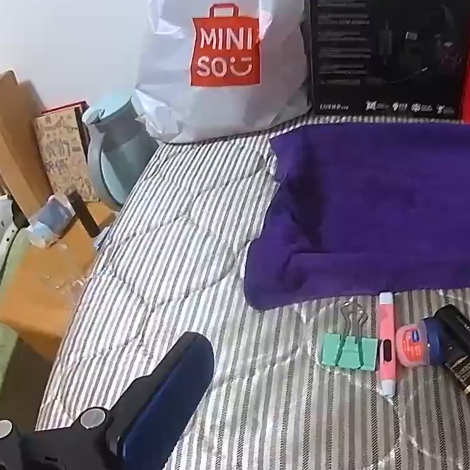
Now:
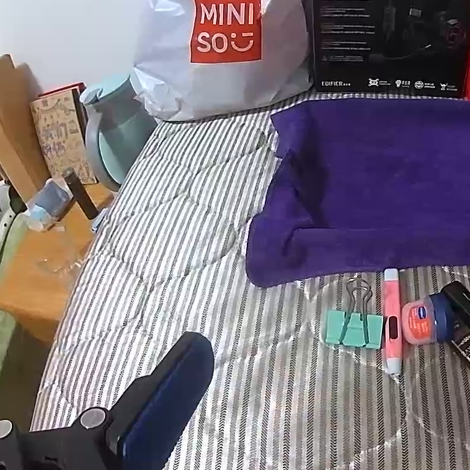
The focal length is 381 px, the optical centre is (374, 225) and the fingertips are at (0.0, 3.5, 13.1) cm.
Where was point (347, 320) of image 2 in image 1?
[342, 342]
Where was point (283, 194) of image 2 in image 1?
[280, 218]
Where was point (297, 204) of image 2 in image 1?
[294, 228]
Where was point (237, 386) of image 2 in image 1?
[235, 406]
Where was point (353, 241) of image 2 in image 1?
[350, 265]
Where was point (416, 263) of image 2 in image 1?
[411, 286]
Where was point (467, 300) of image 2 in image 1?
[461, 323]
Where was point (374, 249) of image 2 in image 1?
[370, 273]
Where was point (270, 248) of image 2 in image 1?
[267, 271]
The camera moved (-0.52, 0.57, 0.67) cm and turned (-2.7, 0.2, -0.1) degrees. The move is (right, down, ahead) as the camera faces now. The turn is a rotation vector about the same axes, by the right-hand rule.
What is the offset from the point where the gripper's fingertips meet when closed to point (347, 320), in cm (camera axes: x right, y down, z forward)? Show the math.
In image 1: (342, 342)
Lens distortion: small
Without the rotation = (342, 342) rotated by (2.7, -0.2, 0.1) degrees = (341, 323)
Shift in x = 341 − 347 = -6 px, too small to triangulate
Depth by eye ≈ 28.3 cm
Right of the camera = (x − centre x) × depth / focal length = (347 − 374) × 28.3 / 381 = -2.0 cm
Down from the camera = (y − centre y) × depth / focal length = (320 − 225) × 28.3 / 381 = 7.1 cm
From the fingertips = (right, down, depth) − fingertips = (-2.0, 7.1, 28.3) − (0.0, 3.5, 13.1) = (-2.0, 3.6, 15.2) cm
Is that point where the fingertips would close? no
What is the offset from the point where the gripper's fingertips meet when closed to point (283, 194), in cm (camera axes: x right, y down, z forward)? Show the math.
In image 1: (280, 218)
Lens distortion: small
Without the rotation = (280, 218) rotated by (2.7, -0.2, 0.1) degrees = (278, 200)
Shift in y = 200 − 194 = 6 px, too small to triangulate
Depth by eye ≈ 32.4 cm
Right of the camera ≈ -7.9 cm
Down from the camera ≈ -2.7 cm
From the fingertips = (right, down, depth) − fingertips = (-7.9, -2.7, 32.4) − (0.0, 3.5, 13.1) = (-7.9, -6.2, 19.3) cm
Is that point where the fingertips would close? no
